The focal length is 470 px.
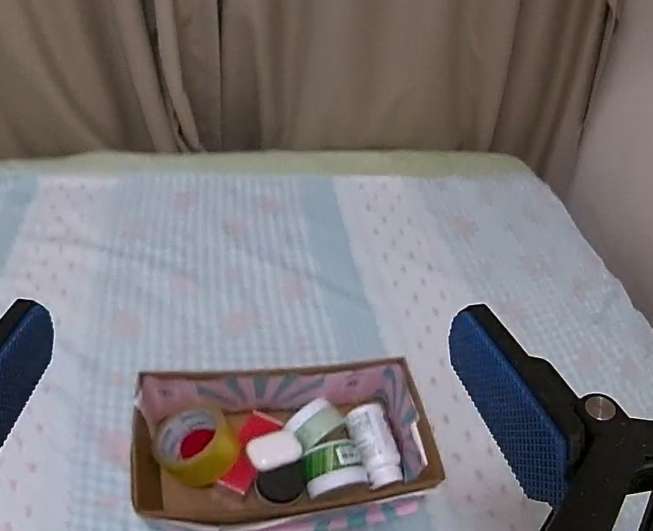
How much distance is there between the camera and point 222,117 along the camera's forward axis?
95.7 centimetres

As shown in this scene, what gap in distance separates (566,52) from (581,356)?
2.266 feet

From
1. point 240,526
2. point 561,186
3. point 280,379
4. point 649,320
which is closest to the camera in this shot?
point 240,526

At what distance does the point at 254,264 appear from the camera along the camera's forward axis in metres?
0.794

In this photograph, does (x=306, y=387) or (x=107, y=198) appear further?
(x=107, y=198)

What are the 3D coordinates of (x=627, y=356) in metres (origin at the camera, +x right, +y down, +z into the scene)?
(0.527, 0.180, 0.700)

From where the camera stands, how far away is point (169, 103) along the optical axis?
0.847m

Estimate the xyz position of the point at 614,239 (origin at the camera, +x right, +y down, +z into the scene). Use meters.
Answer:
(0.716, -0.030, 1.017)

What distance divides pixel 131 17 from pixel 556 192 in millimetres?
1102

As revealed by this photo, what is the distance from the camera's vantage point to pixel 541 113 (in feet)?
3.448

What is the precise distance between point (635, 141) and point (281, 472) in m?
0.999

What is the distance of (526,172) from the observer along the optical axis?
3.603ft

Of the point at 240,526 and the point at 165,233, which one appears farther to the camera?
the point at 165,233

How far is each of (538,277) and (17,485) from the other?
88.5 centimetres

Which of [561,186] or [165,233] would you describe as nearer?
[165,233]

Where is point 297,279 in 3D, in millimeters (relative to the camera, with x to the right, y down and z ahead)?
(-47, 23, 784)

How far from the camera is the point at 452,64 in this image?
931 millimetres

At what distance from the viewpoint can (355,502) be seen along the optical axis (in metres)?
0.460

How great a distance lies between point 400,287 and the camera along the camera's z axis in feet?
2.599

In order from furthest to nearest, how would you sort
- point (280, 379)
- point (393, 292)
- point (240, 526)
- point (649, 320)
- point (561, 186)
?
point (561, 186) > point (649, 320) > point (393, 292) > point (280, 379) > point (240, 526)

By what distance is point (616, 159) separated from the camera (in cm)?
98.2

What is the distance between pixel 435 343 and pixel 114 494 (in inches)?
19.47

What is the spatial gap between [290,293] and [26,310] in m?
0.664
